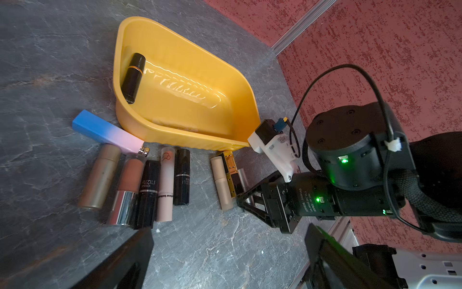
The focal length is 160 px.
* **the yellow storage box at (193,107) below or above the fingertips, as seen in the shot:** above
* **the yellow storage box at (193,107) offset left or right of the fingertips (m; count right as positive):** -0.07
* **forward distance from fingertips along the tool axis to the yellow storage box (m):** 0.24
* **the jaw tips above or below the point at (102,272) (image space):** above
